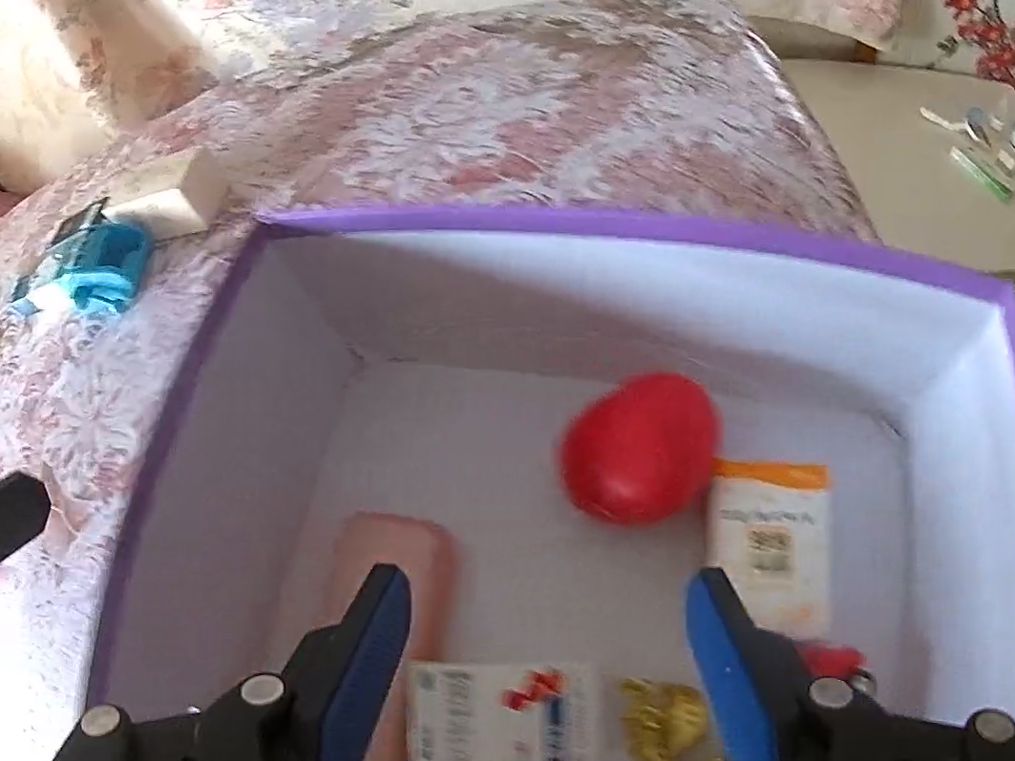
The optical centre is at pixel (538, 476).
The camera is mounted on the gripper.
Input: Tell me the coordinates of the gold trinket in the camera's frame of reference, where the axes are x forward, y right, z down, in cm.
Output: (19.6, 4.7, 11.9)
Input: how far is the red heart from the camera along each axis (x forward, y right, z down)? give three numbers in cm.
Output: (20.8, 3.0, 1.2)
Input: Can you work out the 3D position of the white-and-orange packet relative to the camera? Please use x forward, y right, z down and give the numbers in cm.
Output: (21.3, 8.4, 4.4)
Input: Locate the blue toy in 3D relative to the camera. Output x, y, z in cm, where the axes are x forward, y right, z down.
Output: (33.2, -34.0, -11.9)
